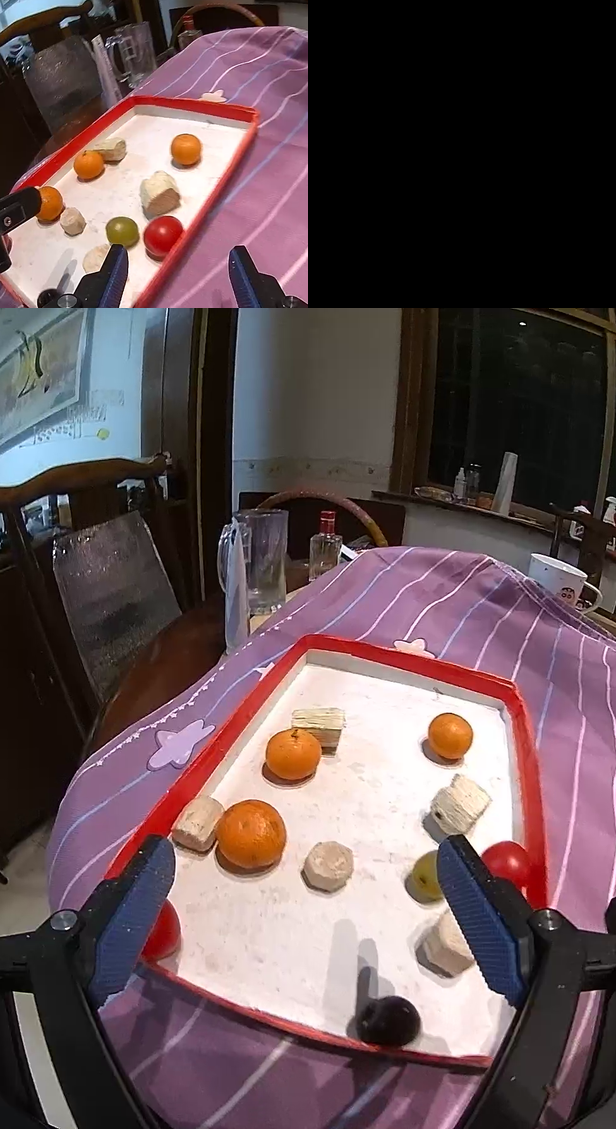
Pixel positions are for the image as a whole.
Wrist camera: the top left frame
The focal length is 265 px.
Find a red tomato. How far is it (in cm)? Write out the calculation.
Pixel: (162, 234)
Opposite edges: (146, 253), (174, 217)
Size in the image = sqrt((174 - 146)^2 + (253 - 217)^2) = 46 px
Real size ≈ 3.5 cm
Distance from the camera = focal length * real size / size in the image = 265 * 3.5 / 46 = 20.2 cm
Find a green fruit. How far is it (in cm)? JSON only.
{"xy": [122, 229], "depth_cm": 20.7}
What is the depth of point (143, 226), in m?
0.231
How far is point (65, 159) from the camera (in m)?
0.317
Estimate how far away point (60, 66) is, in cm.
63.3
